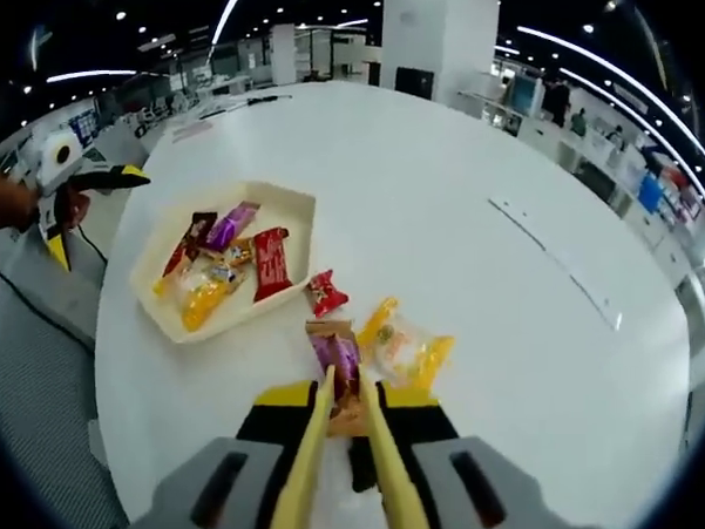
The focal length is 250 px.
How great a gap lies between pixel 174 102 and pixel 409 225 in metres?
6.856

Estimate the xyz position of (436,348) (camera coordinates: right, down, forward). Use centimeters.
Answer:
(6.4, 6.3, 17.0)

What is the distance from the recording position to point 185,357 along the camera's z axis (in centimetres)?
16.7

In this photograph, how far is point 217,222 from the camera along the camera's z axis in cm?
26.8

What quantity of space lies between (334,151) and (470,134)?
46.9cm

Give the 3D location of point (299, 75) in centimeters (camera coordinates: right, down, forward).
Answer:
(-136.4, -504.2, 502.7)

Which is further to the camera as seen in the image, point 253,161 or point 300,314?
point 253,161

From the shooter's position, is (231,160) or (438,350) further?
(231,160)

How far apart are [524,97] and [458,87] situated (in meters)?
0.928

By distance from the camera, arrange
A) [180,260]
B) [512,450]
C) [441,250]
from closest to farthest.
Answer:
[512,450]
[180,260]
[441,250]

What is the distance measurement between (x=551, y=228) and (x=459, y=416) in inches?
14.00

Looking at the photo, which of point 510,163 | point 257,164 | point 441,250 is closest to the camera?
point 441,250

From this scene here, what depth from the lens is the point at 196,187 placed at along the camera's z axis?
354 millimetres

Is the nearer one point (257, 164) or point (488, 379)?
point (488, 379)

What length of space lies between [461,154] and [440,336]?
1.472 feet

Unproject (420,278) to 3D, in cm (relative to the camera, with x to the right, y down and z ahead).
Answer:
(6.6, 1.3, 23.4)

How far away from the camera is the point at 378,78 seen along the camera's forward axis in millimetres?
2689

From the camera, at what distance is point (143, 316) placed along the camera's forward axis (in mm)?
188

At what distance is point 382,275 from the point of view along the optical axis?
235 millimetres

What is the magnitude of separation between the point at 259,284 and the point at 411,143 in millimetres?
451

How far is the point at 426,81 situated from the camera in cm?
198.7

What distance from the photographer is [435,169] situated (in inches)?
15.81

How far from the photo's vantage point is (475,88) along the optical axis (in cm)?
179.6
